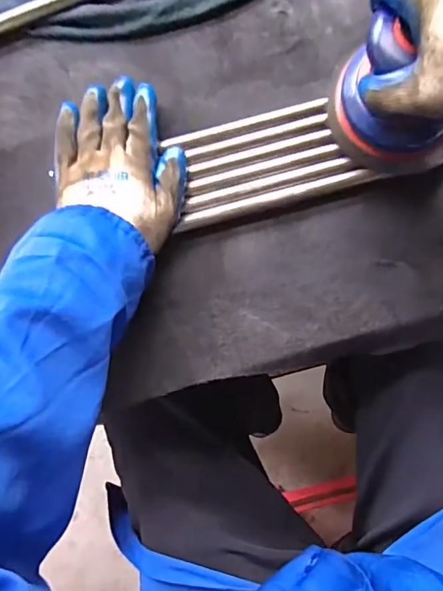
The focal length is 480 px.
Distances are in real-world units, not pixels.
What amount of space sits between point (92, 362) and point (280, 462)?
880 millimetres

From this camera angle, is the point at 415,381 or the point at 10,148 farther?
the point at 10,148

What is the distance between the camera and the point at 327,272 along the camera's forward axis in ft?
1.340

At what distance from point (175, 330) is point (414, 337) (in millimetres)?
206

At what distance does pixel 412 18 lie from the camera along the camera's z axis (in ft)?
1.038

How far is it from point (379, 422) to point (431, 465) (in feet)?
0.205

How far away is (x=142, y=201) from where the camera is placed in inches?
15.82

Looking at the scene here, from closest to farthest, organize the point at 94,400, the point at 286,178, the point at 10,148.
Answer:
the point at 94,400, the point at 286,178, the point at 10,148

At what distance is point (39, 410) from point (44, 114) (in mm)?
303

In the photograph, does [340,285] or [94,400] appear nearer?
[94,400]

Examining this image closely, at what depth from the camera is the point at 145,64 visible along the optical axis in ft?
1.575

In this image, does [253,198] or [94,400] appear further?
[253,198]

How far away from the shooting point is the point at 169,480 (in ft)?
1.535

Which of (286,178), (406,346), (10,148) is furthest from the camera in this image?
(10,148)

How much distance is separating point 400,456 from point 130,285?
0.941ft

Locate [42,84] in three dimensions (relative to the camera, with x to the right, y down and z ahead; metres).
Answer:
(-0.159, -0.186, 0.498)

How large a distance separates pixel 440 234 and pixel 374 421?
189mm

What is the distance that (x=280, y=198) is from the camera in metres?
0.435

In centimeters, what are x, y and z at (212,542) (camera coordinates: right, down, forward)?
(-0.8, 25.3, 45.5)

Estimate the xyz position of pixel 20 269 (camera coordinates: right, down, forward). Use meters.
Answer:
(-0.129, -0.012, 0.339)

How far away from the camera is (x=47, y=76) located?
498 millimetres

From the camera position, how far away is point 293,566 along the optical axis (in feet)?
1.342

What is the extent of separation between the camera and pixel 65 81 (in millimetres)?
493
